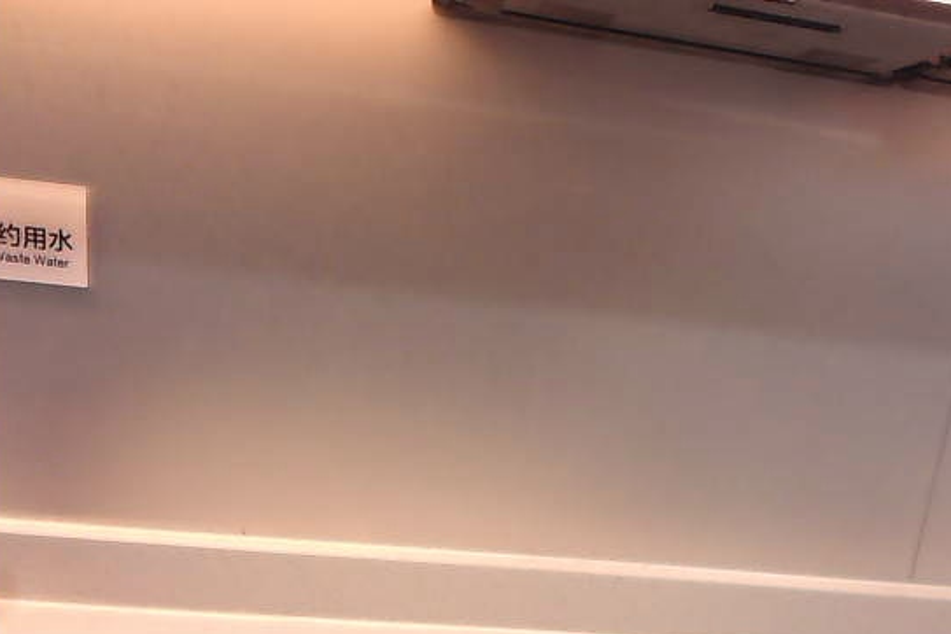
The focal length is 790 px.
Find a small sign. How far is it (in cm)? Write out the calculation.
Pixel: (34, 230)
Endpoints: (35, 181), (35, 282)
Span in pixels = 282 - 181 = 101 px
True span: about 6.1 cm
Depth = focal length * true span / span in pixels = 790 * 6.1 / 101 = 47.7 cm
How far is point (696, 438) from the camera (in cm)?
56.6
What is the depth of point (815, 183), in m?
0.529
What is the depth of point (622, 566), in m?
0.579
